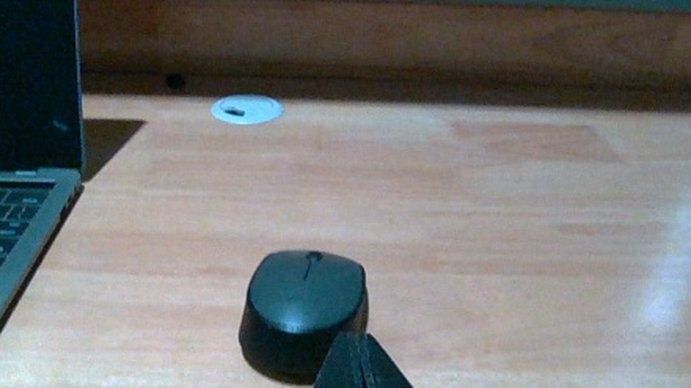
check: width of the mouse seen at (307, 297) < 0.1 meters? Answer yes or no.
yes
